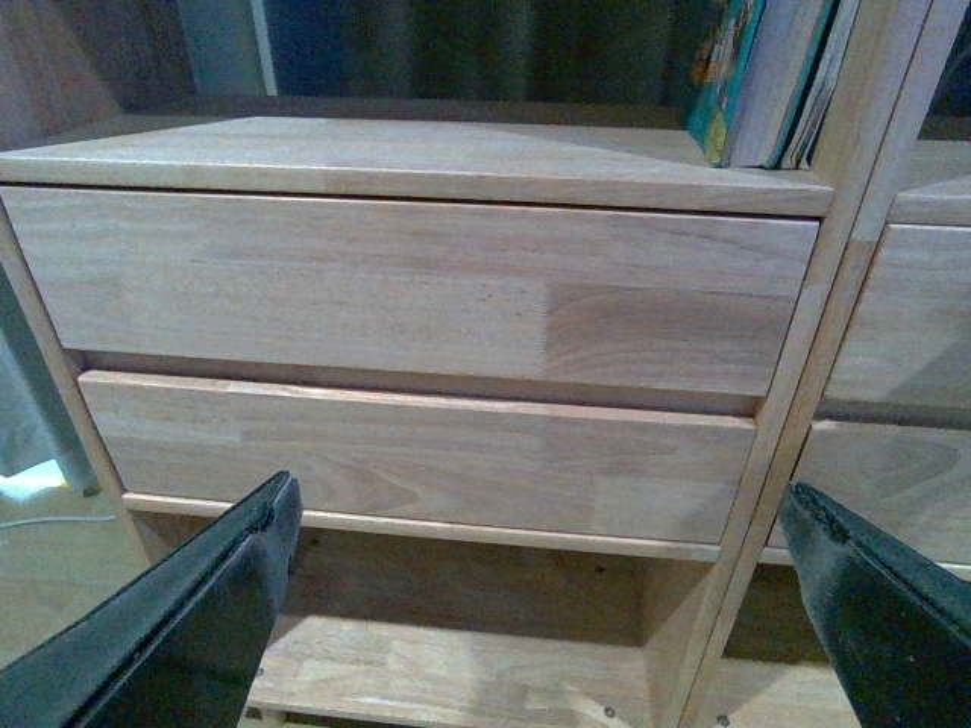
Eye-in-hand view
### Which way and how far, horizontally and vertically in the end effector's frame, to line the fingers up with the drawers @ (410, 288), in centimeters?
6.0 cm to the left, 9.1 cm down

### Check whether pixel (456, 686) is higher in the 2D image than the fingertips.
no

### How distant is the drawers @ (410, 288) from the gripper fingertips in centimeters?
33.4 cm

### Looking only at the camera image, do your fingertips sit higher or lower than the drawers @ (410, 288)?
lower

